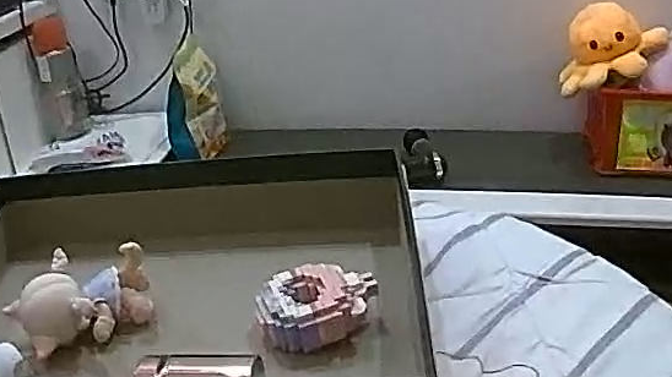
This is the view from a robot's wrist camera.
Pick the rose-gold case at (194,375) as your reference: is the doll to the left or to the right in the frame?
Left.
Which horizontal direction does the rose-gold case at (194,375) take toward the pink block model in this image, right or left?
Right.
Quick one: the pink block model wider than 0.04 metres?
Yes.
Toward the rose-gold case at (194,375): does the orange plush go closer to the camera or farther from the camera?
Closer.
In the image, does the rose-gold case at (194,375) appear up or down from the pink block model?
Down.
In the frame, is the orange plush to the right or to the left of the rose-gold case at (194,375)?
Right.
